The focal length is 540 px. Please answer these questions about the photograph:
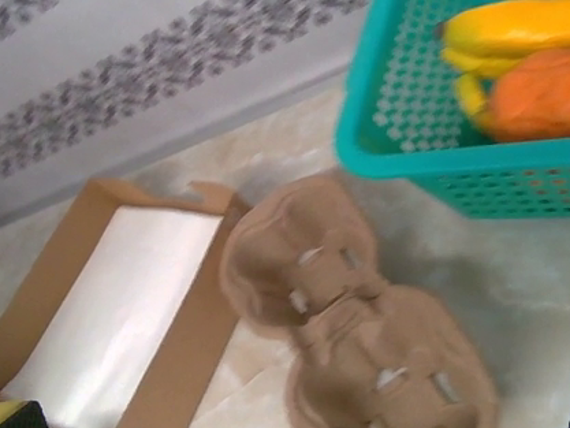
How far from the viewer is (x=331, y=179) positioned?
356 mm

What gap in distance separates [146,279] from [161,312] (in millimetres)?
44

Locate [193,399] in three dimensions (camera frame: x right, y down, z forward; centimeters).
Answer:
(-6.3, 12.9, 37.2)

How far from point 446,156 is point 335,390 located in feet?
0.48

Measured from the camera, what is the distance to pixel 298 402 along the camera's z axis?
0.28 metres

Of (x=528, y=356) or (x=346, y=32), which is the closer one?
(x=528, y=356)

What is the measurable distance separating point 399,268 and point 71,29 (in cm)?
38.0

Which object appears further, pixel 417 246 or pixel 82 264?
pixel 82 264

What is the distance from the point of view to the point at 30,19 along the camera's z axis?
505mm

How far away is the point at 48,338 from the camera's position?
0.49m

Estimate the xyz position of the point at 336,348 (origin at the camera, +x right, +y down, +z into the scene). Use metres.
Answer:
(0.030, 0.077, 0.307)

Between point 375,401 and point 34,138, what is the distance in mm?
510

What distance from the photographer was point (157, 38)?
51.2 centimetres

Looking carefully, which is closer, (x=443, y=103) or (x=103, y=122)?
(x=443, y=103)

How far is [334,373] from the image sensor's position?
30.6cm

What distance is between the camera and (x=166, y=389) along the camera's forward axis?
352 millimetres

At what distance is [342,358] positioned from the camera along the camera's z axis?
0.31m
